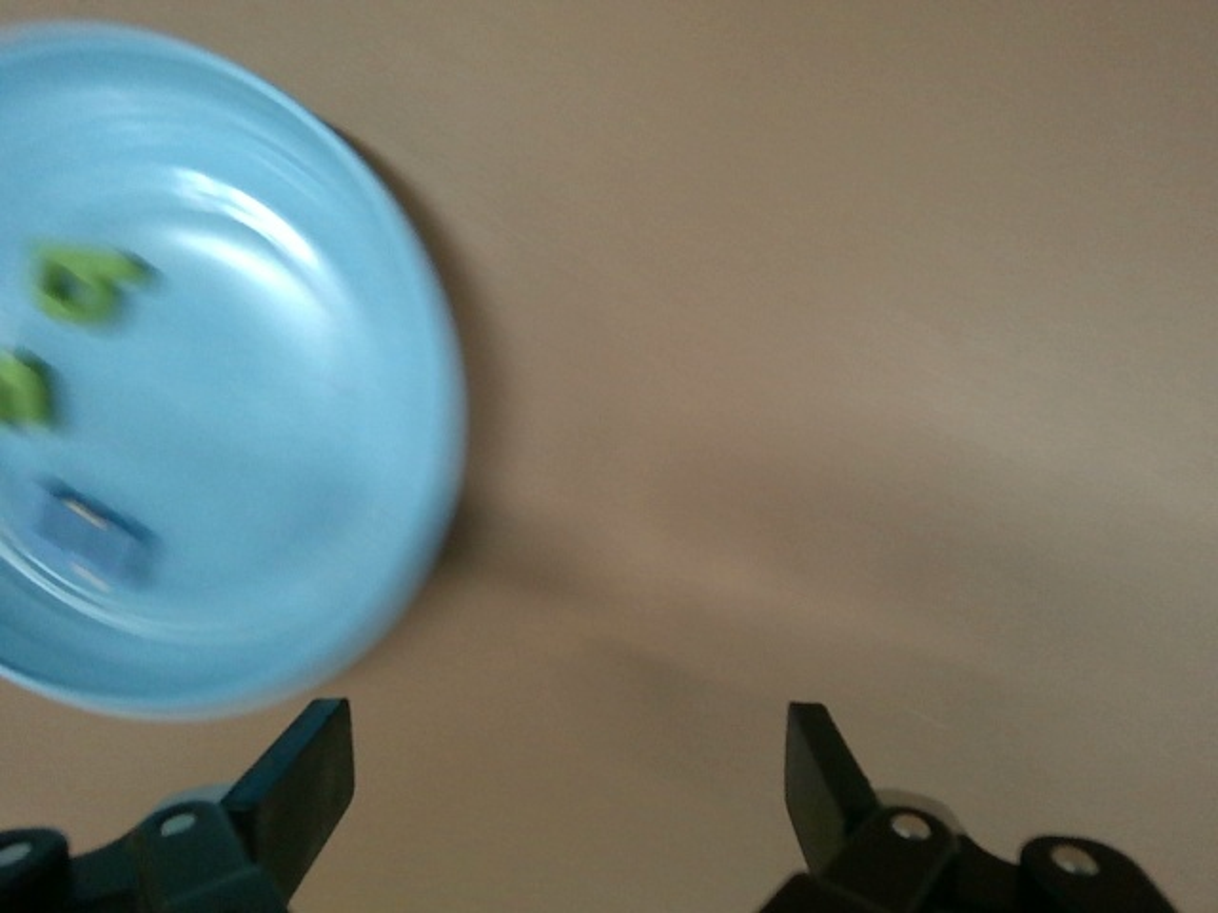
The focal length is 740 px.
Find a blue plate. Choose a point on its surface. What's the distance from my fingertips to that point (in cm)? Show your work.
Where the fingertips would meet: at (568, 743), depth ≈ 16.4 cm
Blue plate: at (225, 508), depth ≈ 23.8 cm
Ahead = object depth − fingertip depth = 23.8 − 16.4 = 7.4 cm
Right of the fingertips ≈ -11.6 cm
Down from the fingertips ≈ -4.8 cm
Distance = √(ahead² + right² + down²) = √(7.4² + (-11.6)² + (-4.8)²) = 14.6 cm
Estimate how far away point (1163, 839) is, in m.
0.26
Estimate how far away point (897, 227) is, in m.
0.23
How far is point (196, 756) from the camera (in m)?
0.26
